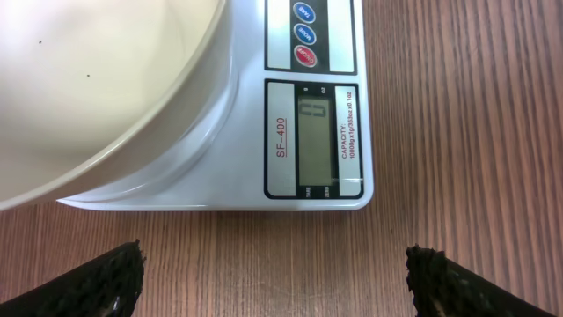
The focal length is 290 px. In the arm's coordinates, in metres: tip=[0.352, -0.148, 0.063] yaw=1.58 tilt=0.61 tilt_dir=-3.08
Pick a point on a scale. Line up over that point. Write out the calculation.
Scale: at (273, 151)
Spot straight below the gripper: (285, 235)
Offset right in the picture ≈ -0.006 m
Offset up in the picture ≈ 0.048 m
Picture right, in the arm's axes = (cos(yaw), sin(yaw)) = (cos(1.58), sin(1.58)) = (-0.009, 1.000)
Picture up, in the arm's axes = (-sin(yaw), cos(yaw)) = (-1.000, -0.009)
Move = offset right · picture right + offset up · picture up = -0.006 · (-0.009, 1.000) + 0.048 · (-1.000, -0.009) = (-0.048, -0.006) m
Target = tip + move = (0.352, -0.148) + (-0.048, -0.006) = (0.304, -0.154) m
Distance to move = √((-0.048)² + (-0.006)²) = 0.048 m
Lined up to begin with (within 0.02 m)? 0.048 ≥ 0.02, so no
